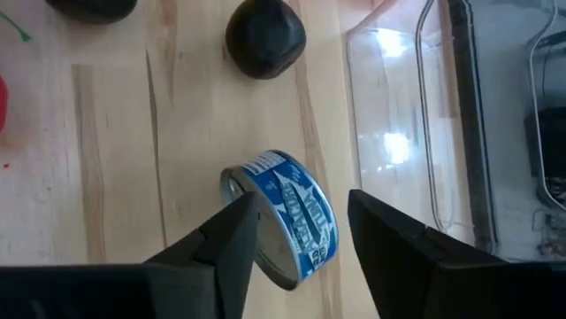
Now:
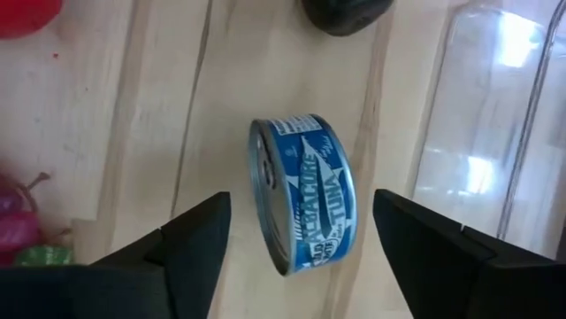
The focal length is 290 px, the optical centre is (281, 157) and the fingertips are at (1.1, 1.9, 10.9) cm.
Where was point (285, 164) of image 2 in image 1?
[269, 197]
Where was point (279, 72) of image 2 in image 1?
[227, 120]
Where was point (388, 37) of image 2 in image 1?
[305, 68]
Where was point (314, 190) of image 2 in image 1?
[299, 210]
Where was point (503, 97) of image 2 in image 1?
[399, 90]
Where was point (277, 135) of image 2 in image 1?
[253, 176]
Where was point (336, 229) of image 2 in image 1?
[323, 233]
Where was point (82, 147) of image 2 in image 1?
[58, 247]
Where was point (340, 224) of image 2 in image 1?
[325, 229]
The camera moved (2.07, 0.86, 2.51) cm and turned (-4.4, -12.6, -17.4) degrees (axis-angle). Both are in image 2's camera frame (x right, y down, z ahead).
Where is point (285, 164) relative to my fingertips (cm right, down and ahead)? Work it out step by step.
In image 1: (269, 197)
Lens distortion: small
With the camera's turn undone = (269, 197) rotated by (4.4, 12.6, 17.4) degrees = (324, 179)
Disparity in x = 324 − 285 = 39 px
Pixels from centre = 324 − 281 = 43 px
Depth = (focal length × move right − pixels from centre × move ahead) ÷ disparity = (290 × 2.07 − 43 × 2.51) ÷ 39 = (600.3 − 107.93) ÷ 39 = 492.37 ÷ 39 = 12.6 cm
Right of the camera = (x − centre x) × depth ÷ focal length = (285 − 281) × 12.6 ÷ 290 = 0.2 cm
Down from the camera = (y − centre y) × depth ÷ focal length = (164 − 157) × 12.6 ÷ 290 = 0.3 cm
From the fingertips = (right, down, depth) − fingertips = (0.2, 0.3, 12.6) − (1.1, 1.9, 10.9) = (-0.9, -1.6, 1.7) cm
Is that point where the fingertips would close? no
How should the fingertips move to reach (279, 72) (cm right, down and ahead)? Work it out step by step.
In image 1: (227, 120)
Lens distortion: small
With the camera's turn undone = (227, 120) rotated by (4.4, 12.6, 17.4) degrees = (307, 93)
Disparity in x = 307 − 279 = 28 px
Pixels from centre = 307 − 281 = 26 px
Depth = (focal length × move right − pixels from centre × move ahead) ÷ disparity = (290 × 2.07 − 26 × 2.51) ÷ 28 = (600.3 − 65.26) ÷ 28 = 535.04 ÷ 28 = 19.1 cm
Right of the camera = (x − centre x) × depth ÷ focal length = (279 − 281) × 19.1 ÷ 290 = -0.1 cm
Down from the camera = (y − centre y) × depth ÷ focal length = (72 − 157) × 19.1 ÷ 290 = -5.6 cm
From the fingertips = (right, down, depth) − fingertips = (-0.1, -5.6, 19.1) − (1.1, 1.9, 10.9) = (-1.2, -7.5, 8.2) cm
Is that point where the fingertips would close? no
